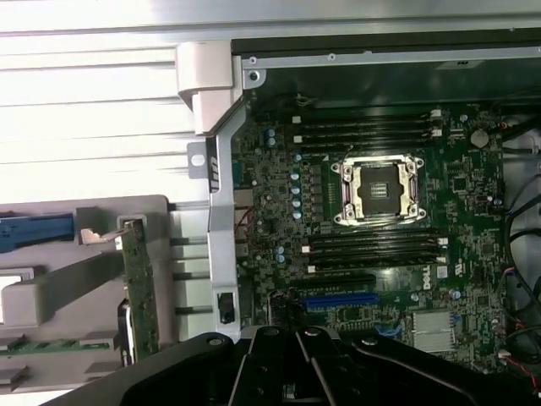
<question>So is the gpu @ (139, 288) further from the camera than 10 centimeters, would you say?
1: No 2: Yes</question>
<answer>2</answer>
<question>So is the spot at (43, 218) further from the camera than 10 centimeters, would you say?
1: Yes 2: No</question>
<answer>1</answer>
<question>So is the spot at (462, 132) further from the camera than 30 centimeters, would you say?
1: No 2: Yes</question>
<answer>2</answer>
